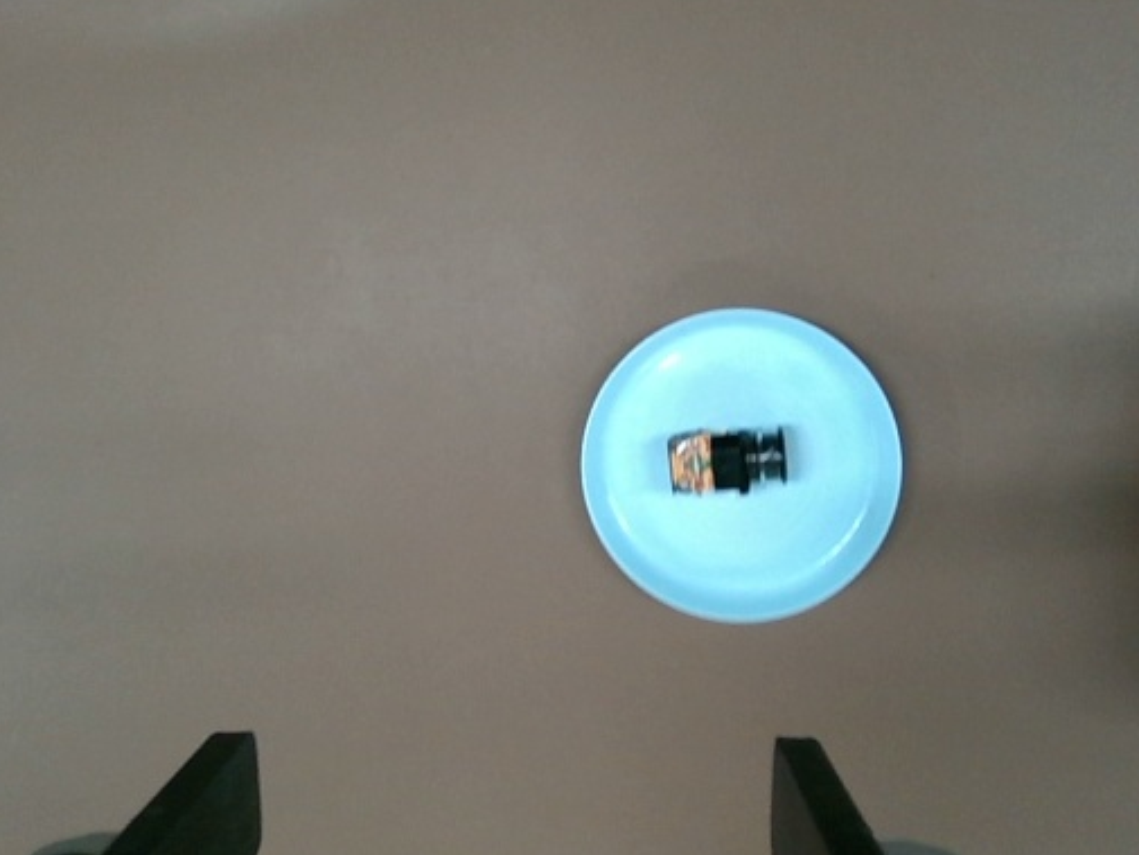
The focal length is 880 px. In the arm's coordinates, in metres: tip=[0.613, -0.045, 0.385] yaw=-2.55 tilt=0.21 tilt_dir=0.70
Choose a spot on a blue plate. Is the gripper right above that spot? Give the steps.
Blue plate: pixel (736, 558)
Where the gripper would land: (683, 490)
Gap right in the picture ≈ 0.031 m
Gap up in the picture ≈ -0.044 m
Picture right, in the arm's axes = (cos(yaw), sin(yaw)) = (cos(-2.55), sin(-2.55)) = (-0.830, -0.558)
Picture up, in the arm's axes = (-sin(yaw), cos(yaw)) = (0.558, -0.830)
Move = gap right × picture right + gap up × picture up = 0.031 × (-0.830, -0.558) + (-0.044) × (0.558, -0.830) = (-0.050, 0.019) m
Goal = tip + move = (0.613, -0.045) + (-0.050, 0.019) = (0.563, -0.026) m
Length of the move = √((-0.050)² + 0.019²) = 0.053 m
Lined up (within 0.02 m)? 0.053 ≥ 0.02, so no
